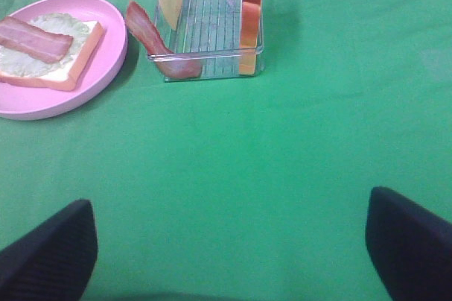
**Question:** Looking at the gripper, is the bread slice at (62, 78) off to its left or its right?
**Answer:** left

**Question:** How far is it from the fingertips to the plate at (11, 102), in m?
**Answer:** 0.41

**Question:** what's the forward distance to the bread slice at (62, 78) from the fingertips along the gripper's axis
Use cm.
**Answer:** 33

